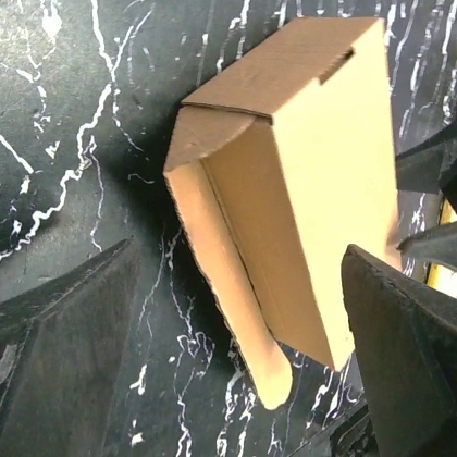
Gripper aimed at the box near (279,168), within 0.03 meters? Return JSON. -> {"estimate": true}
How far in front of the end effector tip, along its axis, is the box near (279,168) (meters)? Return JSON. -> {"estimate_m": 0.036}
